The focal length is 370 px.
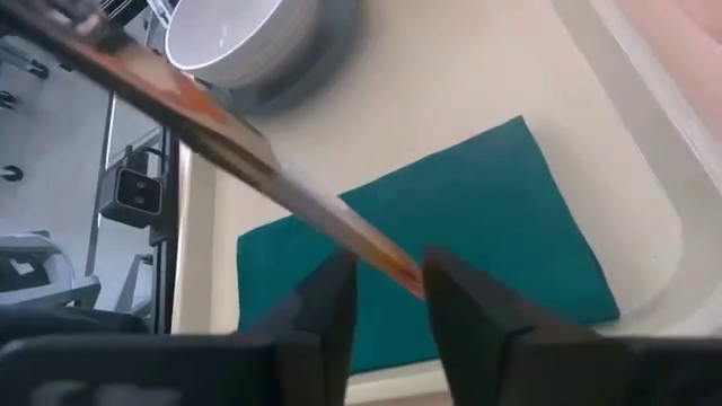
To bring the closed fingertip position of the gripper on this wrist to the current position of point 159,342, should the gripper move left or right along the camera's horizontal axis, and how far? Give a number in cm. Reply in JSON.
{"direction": "left", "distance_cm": 2.9}

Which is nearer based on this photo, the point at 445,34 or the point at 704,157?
the point at 704,157

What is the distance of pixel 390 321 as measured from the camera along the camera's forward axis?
0.219 m

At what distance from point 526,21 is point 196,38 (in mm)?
285

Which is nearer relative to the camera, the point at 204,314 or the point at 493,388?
the point at 493,388

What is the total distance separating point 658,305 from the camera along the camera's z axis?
164 mm

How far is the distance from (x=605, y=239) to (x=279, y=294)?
208 mm

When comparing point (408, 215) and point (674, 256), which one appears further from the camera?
point (408, 215)

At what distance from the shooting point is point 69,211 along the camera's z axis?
2.315m

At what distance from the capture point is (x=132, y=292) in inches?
61.98

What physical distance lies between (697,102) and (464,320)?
209 millimetres

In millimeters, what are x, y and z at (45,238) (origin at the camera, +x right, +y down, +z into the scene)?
(-1054, 124, 1200)

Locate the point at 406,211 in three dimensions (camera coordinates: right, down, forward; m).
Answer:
(0.031, 0.006, 0.239)

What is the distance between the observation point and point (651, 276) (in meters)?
0.172

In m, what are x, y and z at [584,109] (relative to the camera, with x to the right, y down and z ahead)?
(0.133, -0.054, 0.212)

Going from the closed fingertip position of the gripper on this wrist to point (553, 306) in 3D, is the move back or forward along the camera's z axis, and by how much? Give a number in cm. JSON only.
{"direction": "forward", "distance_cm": 7.1}

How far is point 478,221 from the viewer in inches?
8.37

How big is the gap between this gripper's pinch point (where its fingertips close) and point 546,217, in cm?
12.4

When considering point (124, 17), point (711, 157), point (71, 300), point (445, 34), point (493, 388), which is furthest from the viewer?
point (71, 300)

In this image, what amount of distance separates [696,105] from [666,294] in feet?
0.339

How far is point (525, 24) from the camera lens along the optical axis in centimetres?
25.1

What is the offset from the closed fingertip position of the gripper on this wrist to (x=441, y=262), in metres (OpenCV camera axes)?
(0.009, -0.004, -0.021)

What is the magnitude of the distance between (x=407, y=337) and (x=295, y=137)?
19.8 centimetres

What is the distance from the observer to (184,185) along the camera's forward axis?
0.338 metres

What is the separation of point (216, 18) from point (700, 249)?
39.9 cm

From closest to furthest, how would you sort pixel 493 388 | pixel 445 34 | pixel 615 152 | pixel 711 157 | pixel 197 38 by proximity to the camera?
pixel 493 388, pixel 711 157, pixel 615 152, pixel 445 34, pixel 197 38

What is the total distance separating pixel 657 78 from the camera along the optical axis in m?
0.182
